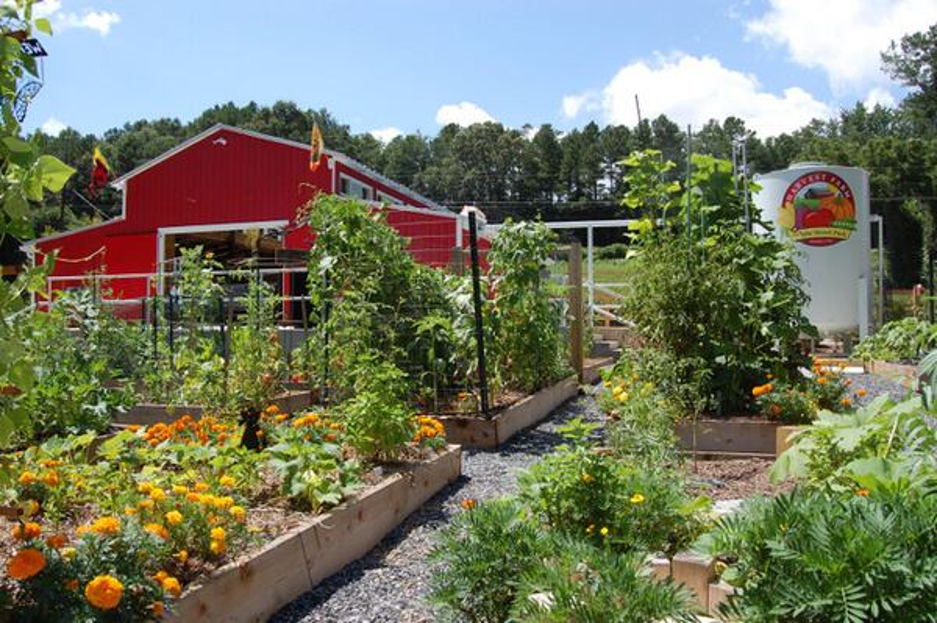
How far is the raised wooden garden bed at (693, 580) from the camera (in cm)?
259.4
